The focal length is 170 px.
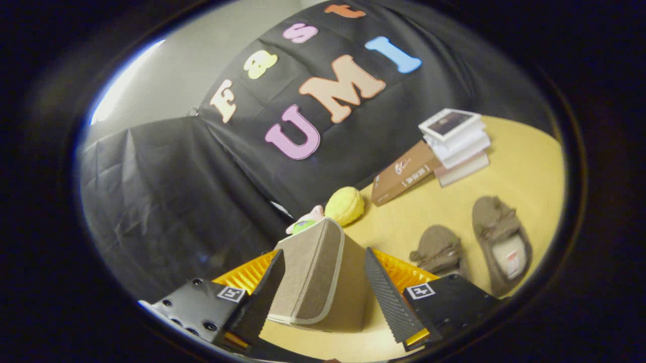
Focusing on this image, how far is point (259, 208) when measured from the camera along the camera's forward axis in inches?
40.50

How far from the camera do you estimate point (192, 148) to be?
86.5cm

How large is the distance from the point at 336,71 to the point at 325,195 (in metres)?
0.867

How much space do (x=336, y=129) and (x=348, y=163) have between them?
0.228 m

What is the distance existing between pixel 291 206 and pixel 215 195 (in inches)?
21.36

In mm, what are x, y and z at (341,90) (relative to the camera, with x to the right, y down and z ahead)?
(76, -587, 727)

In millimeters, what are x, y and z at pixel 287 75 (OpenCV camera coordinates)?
(-233, -763, 739)

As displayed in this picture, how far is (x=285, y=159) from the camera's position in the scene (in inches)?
40.48

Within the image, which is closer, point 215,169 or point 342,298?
point 342,298

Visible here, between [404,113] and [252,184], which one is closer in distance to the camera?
[404,113]

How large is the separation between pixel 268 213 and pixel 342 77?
105.1 centimetres

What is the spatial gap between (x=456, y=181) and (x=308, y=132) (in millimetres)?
798

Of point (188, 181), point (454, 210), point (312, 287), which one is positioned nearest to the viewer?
point (312, 287)

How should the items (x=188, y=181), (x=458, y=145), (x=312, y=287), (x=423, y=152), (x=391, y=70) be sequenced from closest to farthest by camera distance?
(x=312, y=287)
(x=458, y=145)
(x=423, y=152)
(x=391, y=70)
(x=188, y=181)

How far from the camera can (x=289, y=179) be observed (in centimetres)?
108.8

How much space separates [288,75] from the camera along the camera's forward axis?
740 mm

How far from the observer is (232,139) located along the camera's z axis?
1.044 meters

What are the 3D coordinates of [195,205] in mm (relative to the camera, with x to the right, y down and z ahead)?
(-751, 118, 720)

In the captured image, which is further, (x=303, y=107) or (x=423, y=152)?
(x=303, y=107)

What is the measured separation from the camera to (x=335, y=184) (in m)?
1.016

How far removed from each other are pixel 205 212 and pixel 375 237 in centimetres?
88.6

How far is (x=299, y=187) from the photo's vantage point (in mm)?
1094

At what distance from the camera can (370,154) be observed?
0.870 m
